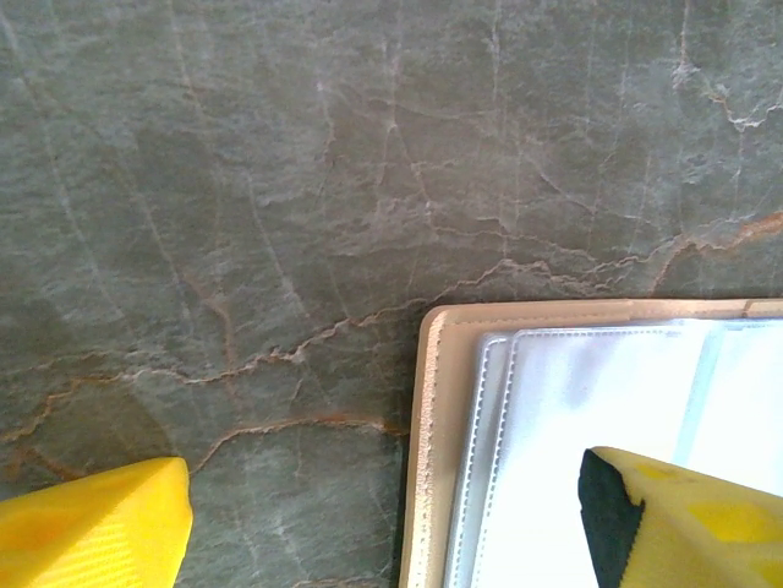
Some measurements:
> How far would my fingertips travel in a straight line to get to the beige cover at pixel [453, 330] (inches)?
roughly 1.2 in
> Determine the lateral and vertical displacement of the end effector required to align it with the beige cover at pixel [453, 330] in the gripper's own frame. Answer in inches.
right: 0.5 in, up: 0.9 in
